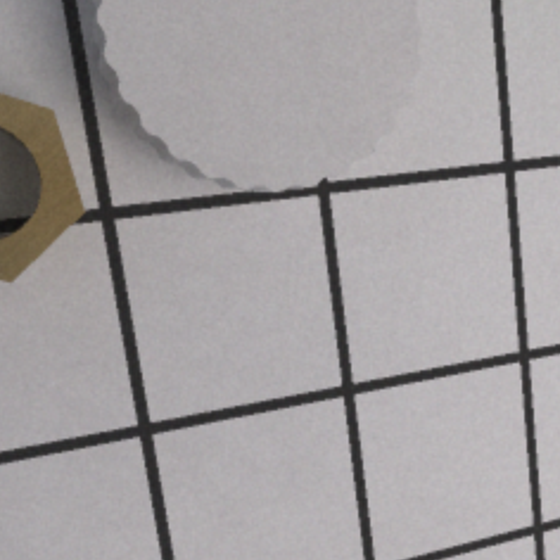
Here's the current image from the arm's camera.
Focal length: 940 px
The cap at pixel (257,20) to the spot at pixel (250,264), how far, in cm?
Just about 4.0 centimetres.
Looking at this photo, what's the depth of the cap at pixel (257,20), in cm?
Roughly 14.8 centimetres.
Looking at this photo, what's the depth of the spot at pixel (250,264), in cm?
Estimated at 16.5 centimetres.
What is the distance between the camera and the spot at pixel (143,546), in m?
I'd estimate 0.165 metres.
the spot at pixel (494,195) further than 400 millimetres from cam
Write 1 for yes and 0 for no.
0
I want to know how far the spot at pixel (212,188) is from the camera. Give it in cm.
I'd estimate 16.3 centimetres.
